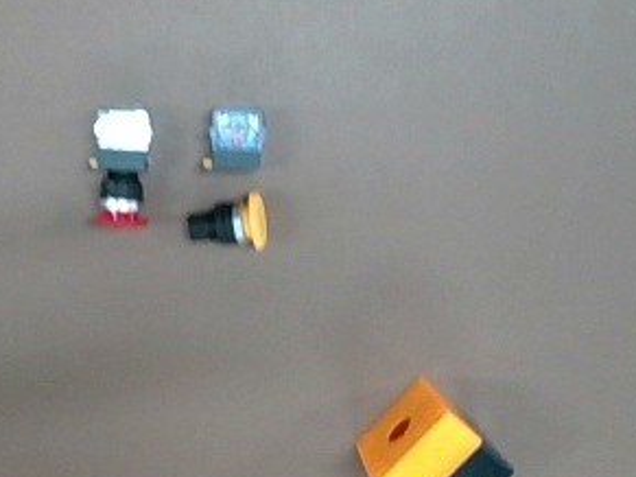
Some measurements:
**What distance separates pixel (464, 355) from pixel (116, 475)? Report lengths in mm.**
Around 272 millimetres, point to point.

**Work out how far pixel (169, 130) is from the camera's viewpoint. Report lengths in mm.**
The camera is 577 millimetres from pixel (169, 130).

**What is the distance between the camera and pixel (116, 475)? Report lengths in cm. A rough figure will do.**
It's roughly 61 centimetres from the lens.

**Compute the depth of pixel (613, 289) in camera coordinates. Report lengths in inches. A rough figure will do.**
Estimated at 25 inches.

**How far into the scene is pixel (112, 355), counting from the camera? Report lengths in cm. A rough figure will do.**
Somewhere near 60 centimetres.

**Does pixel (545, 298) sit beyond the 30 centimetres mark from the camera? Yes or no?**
yes

